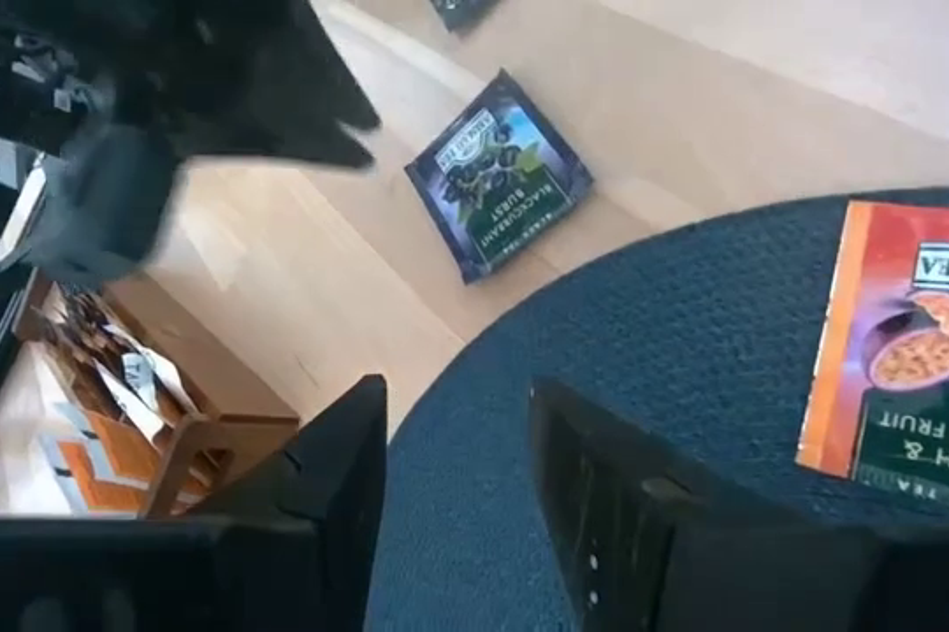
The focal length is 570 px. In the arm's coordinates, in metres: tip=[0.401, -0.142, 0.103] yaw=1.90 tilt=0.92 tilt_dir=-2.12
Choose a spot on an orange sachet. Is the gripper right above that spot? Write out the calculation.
Orange sachet: pixel (895, 360)
Spot straight below the gripper: (650, 443)
Gap right in the image ≈ 0.067 m
Gap up in the image ≈ 0.018 m
Image right, in the arm's axes = (cos(yaw), sin(yaw)) = (cos(1.90), sin(1.90)) = (-0.323, 0.946)
Image up, in the arm's axes = (-sin(yaw), cos(yaw)) = (-0.946, -0.323)
Move = gap right * image right + gap up * image up = 0.067 * (-0.323, 0.946) + 0.018 * (-0.946, -0.323) = (-0.039, 0.058) m
New position = tip + move = (0.401, -0.142) + (-0.039, 0.058) = (0.362, -0.084) m
Distance to move = sqrt((-0.039)^2 + 0.058^2) = 0.070 m
Lined up (within 0.02 m)? 0.070 >= 0.02, so no
